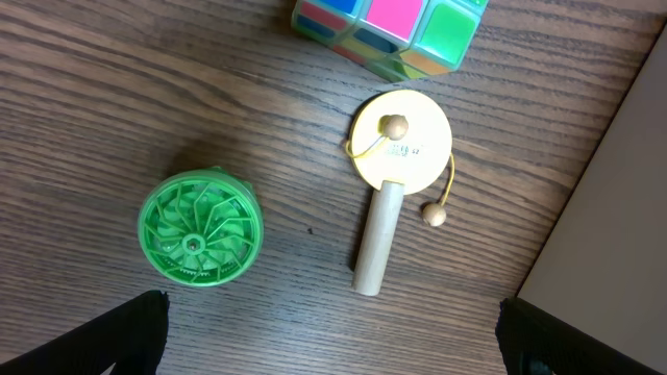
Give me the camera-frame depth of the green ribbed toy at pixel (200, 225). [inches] ~5.5 in
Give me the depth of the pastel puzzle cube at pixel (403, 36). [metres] ~0.104 m
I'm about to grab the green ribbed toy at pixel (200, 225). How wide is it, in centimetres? ~5.0 cm
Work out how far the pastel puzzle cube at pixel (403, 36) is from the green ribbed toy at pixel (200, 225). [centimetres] ~10.5 cm
